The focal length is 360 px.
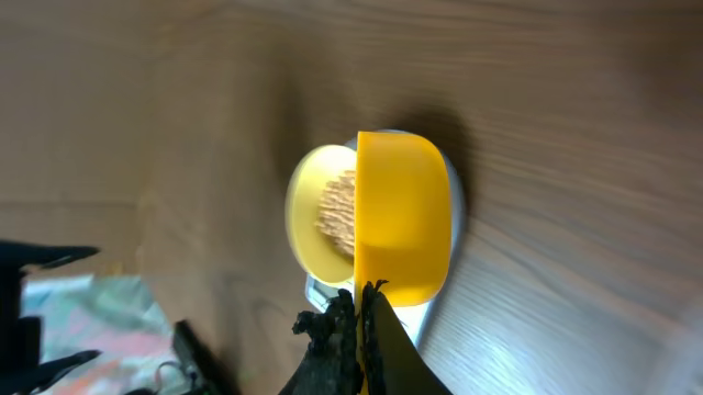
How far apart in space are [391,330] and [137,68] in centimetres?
97.8

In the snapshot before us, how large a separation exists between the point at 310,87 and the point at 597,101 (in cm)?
31.9

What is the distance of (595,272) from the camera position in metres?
0.238

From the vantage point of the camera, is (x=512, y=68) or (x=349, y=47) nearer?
(x=512, y=68)

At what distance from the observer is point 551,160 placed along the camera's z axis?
0.259 m

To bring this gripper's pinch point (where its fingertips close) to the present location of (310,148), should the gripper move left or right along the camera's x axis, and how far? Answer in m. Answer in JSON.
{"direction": "left", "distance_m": 0.048}

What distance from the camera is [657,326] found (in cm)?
21.6

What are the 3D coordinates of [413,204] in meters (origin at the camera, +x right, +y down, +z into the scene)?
(0.021, 0.003, 0.115)

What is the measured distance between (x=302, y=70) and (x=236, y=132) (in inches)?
7.31

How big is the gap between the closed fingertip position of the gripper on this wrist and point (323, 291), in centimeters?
32.1

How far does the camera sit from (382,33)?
376 millimetres

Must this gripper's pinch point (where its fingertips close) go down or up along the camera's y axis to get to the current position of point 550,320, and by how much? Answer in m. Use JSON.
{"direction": "down", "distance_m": 0.056}

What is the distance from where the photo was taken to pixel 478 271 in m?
0.296

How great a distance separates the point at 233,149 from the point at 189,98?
23.7cm

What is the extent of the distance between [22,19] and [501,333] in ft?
3.201

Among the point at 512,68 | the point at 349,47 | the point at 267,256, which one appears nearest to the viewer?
the point at 512,68

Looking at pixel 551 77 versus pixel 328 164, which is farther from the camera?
pixel 328 164

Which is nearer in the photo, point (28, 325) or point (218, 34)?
point (28, 325)

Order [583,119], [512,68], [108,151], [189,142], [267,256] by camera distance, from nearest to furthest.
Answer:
[583,119] → [512,68] → [267,256] → [189,142] → [108,151]

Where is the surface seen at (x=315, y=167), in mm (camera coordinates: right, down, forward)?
(-30, -26, 332)

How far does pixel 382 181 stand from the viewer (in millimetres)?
115

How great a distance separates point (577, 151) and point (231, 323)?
54.8cm

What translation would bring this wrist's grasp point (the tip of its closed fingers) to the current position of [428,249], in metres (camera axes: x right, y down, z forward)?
(0.026, -0.017, 0.020)

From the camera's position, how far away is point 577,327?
245 millimetres

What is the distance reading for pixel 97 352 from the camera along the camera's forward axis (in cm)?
31.8

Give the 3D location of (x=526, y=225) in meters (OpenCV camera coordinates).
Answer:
(0.136, 0.023, 0.270)

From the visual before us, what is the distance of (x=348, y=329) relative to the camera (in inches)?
3.06
